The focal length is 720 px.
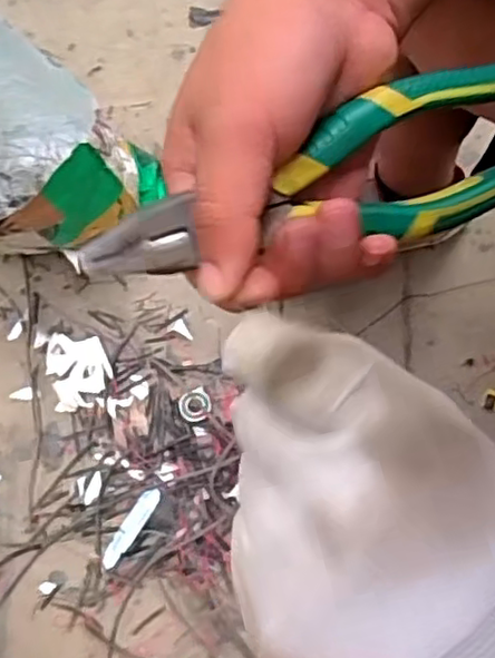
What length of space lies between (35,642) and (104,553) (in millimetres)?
110

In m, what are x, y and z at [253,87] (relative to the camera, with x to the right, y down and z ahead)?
(0.002, -0.079, 0.227)

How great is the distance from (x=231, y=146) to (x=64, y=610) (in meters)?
0.68

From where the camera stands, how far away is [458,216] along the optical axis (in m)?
0.28

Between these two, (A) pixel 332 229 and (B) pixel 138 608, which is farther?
(B) pixel 138 608

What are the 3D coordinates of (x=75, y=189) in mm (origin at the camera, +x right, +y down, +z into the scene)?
(-159, -132, 665)

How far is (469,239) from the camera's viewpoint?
82.0cm

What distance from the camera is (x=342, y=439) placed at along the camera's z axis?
0.19 metres

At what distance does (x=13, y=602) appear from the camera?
2.585 feet

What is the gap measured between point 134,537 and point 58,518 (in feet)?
0.30

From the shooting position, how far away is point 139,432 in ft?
2.67

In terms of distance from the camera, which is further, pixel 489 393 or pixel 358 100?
pixel 489 393

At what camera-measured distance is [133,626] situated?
30.25 inches

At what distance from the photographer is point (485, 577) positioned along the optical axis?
0.627ft

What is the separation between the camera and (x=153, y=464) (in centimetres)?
80.1

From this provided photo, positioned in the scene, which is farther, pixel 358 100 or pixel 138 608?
pixel 138 608

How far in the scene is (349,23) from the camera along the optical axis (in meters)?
0.24

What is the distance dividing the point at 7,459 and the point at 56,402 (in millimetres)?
81

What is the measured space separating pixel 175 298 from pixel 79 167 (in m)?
0.23

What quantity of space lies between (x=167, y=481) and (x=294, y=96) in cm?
61.8

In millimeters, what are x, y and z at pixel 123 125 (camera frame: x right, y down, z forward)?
(-157, -263, 903)
